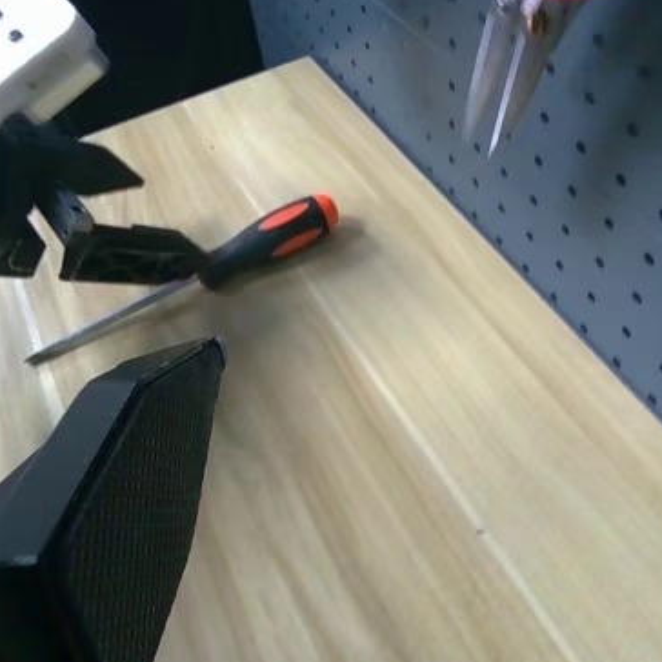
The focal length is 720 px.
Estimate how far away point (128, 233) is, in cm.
32.5
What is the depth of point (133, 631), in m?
0.072
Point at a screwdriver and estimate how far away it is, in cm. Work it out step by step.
Location: (302, 222)
Edge pixels: (26, 361), (335, 206)
Size in pixels = √((335 − 26)² + (361 − 206)²) = 346 px
Physical size ≈ 18.2 cm
Distance from the camera = focal length × physical size / size in pixels = 720 × 18.2 / 346 = 37.9 cm
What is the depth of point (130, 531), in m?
0.072
